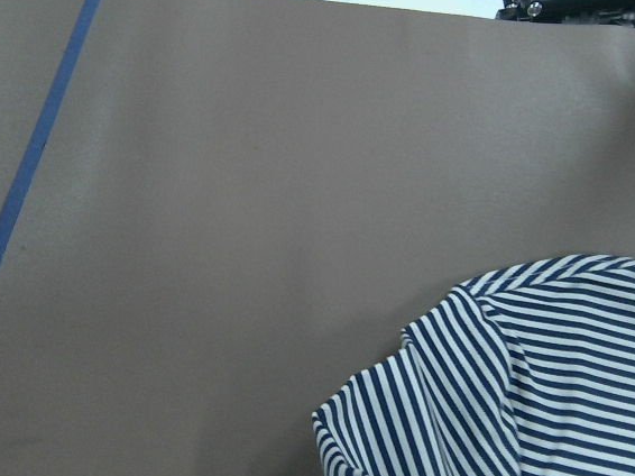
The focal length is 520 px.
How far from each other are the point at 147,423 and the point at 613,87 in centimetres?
33.5

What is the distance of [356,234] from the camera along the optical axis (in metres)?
0.286

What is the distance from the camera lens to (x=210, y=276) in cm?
27.4

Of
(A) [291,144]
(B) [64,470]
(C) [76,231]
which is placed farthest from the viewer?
(A) [291,144]

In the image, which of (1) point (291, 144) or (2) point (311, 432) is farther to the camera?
(1) point (291, 144)

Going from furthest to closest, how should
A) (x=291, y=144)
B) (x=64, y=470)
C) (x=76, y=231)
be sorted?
(x=291, y=144) > (x=76, y=231) > (x=64, y=470)

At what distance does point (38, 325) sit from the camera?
0.262 m

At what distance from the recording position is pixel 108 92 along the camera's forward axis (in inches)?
12.58

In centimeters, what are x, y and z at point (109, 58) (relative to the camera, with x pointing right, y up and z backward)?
(-13.0, 11.2, -33.0)

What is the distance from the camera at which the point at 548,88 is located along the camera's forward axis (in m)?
0.328

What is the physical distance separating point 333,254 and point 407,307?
48 millimetres

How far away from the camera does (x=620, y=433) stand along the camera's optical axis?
0.778 feet

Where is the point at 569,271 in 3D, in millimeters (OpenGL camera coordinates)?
(132, -17, -272)

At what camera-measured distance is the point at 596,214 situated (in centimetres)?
29.4

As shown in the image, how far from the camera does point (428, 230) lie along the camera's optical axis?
0.944ft

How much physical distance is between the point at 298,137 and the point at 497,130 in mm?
120

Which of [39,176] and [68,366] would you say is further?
[39,176]

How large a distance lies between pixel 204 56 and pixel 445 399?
0.247m

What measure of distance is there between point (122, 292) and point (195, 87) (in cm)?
13.4

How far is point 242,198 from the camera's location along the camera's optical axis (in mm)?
293

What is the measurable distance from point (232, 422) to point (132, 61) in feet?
0.746

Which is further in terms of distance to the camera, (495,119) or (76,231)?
(495,119)

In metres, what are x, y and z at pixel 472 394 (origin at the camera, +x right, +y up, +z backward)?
(0.069, -0.070, -0.231)
